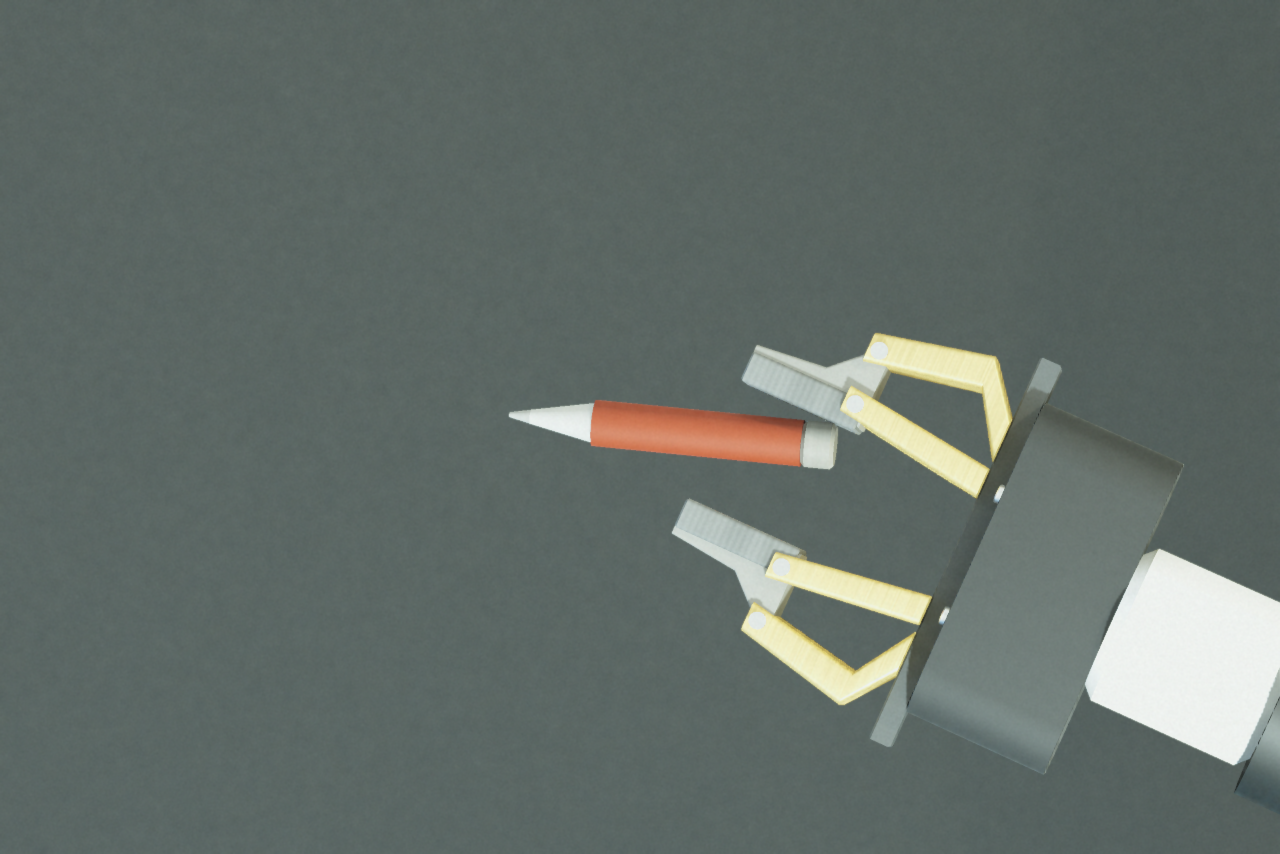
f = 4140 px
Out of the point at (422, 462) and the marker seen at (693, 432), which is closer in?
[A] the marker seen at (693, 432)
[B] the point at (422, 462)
A
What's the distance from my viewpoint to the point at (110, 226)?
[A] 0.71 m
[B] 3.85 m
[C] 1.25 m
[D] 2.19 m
D
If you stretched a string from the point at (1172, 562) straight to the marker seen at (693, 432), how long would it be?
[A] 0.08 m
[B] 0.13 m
B
